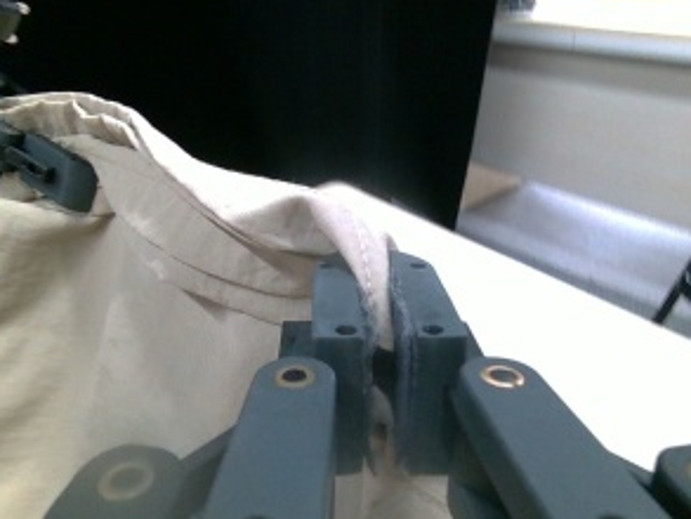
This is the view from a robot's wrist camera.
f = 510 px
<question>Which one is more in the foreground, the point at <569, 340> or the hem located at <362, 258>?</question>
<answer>hem located at <362, 258></answer>
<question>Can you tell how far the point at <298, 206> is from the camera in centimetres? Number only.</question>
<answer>10.8</answer>
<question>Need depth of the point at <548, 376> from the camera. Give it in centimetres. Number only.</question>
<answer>40.9</answer>
